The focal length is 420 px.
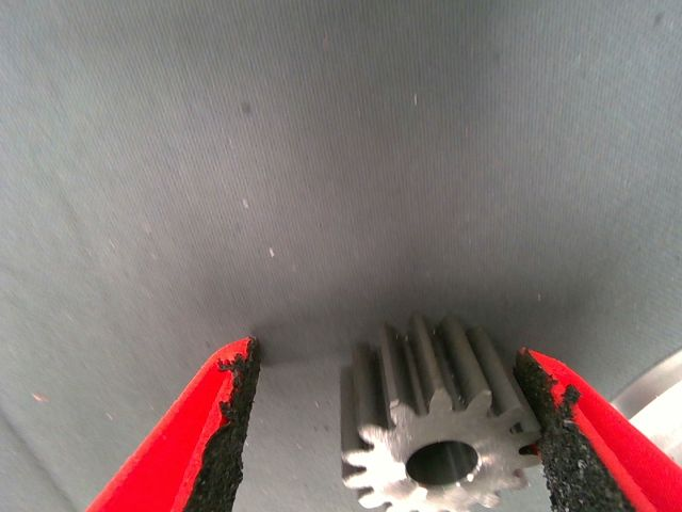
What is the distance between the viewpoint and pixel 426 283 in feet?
0.309

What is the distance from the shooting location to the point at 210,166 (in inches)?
3.14

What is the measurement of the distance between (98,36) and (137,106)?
1.2 centimetres

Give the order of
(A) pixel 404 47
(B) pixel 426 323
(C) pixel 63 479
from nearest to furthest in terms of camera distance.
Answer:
1. (A) pixel 404 47
2. (B) pixel 426 323
3. (C) pixel 63 479

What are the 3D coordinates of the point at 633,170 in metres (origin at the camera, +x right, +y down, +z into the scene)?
(0.058, -0.018, 0.084)

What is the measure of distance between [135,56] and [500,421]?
0.093m

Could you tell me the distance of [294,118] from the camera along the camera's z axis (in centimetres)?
7.6

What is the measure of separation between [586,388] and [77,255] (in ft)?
0.348

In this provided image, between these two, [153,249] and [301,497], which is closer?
[153,249]

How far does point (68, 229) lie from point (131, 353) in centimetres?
3.3

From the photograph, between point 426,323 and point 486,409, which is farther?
point 426,323

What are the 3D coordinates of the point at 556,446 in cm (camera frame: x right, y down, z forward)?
(3.9, 3.5, 7.6)

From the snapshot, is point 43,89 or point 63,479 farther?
point 63,479

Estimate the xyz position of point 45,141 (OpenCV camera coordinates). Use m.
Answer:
(-0.056, -0.022, 0.076)

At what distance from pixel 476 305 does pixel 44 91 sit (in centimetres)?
9.7

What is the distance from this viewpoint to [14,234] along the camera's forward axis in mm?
85

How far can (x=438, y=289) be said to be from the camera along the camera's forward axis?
0.095m

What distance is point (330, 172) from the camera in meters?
0.081

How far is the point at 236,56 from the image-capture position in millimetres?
71

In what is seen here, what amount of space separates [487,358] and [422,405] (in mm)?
21

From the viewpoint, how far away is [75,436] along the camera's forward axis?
0.113m

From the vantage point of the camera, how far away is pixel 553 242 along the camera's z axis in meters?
0.091

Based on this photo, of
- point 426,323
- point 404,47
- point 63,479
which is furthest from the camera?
point 63,479
